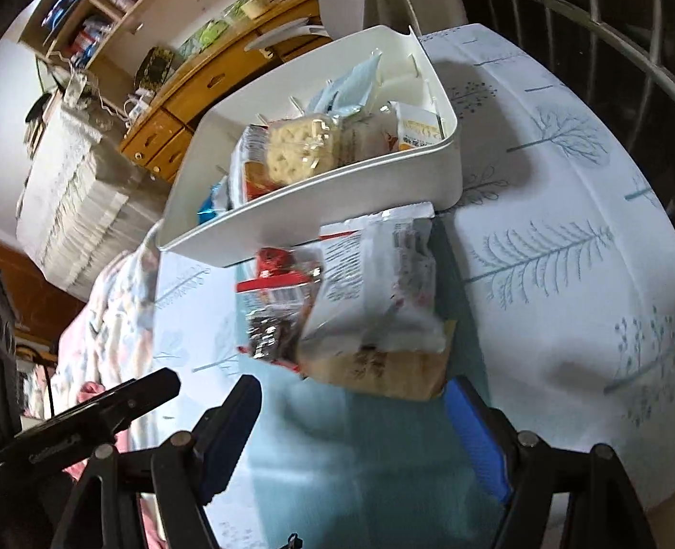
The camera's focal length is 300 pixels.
measured depth of the white packet @ (376, 282) = 169mm
the tan packet @ (381, 368) camera depth = 198mm
depth of the spot at pixel (200, 240) = 262mm
nearest pick (the spot at pixel (205, 433), the red packet @ (276, 277)) = the spot at pixel (205, 433)
distance from camera to the spot at pixel (436, 386) = 178mm
the white bin @ (304, 219) range from camera = 240mm
the spot at pixel (397, 93) range from camera = 307mm
estimated depth of the spot at pixel (598, 310) = 148mm
